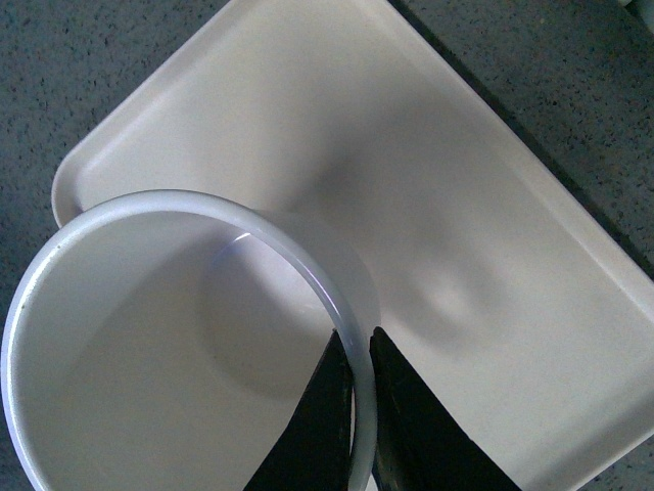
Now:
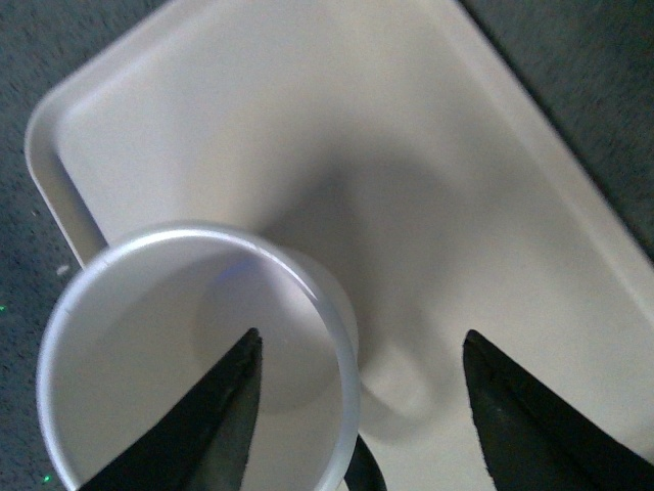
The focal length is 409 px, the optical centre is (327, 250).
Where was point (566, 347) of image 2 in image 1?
[550, 318]
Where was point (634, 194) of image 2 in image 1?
[591, 177]
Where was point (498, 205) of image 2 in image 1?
[474, 201]
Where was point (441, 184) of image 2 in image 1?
[423, 189]
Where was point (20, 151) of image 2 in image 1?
[46, 207]
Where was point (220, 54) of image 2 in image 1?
[212, 99]
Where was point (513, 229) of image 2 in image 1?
[490, 221]
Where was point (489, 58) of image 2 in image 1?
[450, 74]
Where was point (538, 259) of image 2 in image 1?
[515, 244]
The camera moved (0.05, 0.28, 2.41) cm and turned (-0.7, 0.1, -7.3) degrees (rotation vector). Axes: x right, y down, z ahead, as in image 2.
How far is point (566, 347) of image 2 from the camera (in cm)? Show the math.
Same point in image 1: (550, 318)
Lens distortion: small
Without the rotation = (550, 318) rotated by (0.7, -0.1, 7.3) degrees = (538, 340)
Parallax in x = 538 − 566 = -28 px
Pixels from centre = 538 − 327 = 211 px
Depth = (focal length × move right − pixels from centre × move ahead) / parallax = (409 × 0.05 − 211 × 2.41) / (-28) = (20.45 − 508.51) / (-28) = -488.06 / (-28) = 17.4 cm
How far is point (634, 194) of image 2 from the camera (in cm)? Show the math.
Same point in image 1: (591, 177)
Lens distortion: small
Without the rotation = (591, 177) rotated by (0.7, -0.1, 7.3) degrees = (598, 206)
Parallax in x = 598 − 634 = -36 px
Pixels from centre = 598 − 327 = 271 px
Depth = (focal length × move right − pixels from centre × move ahead) / parallax = (409 × 0.05 − 271 × 2.41) / (-36) = (20.45 − 653.11) / (-36) = -632.66 / (-36) = 17.6 cm
